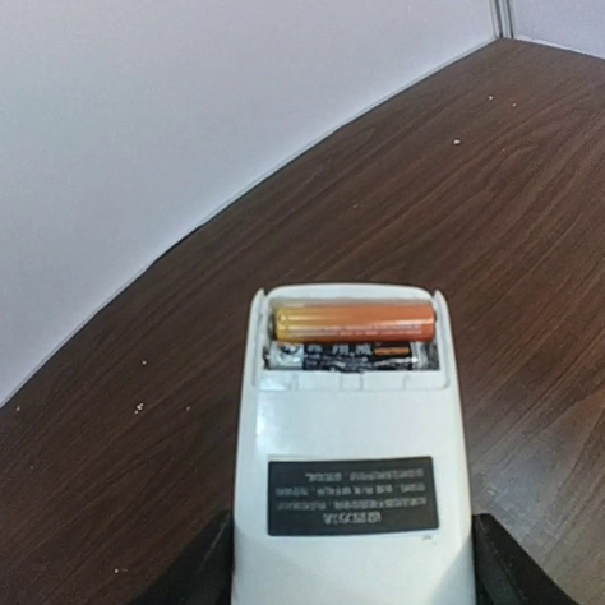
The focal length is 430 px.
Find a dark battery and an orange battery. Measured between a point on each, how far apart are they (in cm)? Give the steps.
Dark battery: pixel (352, 358), depth ~ 11.0 cm
Orange battery: pixel (409, 321), depth ~ 11.5 cm
Difference in the image plane ~ 1.8 cm
Depth difference = 11.5 - 11.0 = 0.5 cm
Distance = sqrt(difference in the image plane**2 + depth difference**2) = sqrt(1.8**2 + 0.5**2) = 1.9 cm
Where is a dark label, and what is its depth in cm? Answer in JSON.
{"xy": [386, 495], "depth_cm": 8.7}
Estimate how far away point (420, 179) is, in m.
0.409
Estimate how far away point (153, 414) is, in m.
0.328
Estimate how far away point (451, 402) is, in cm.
10.1
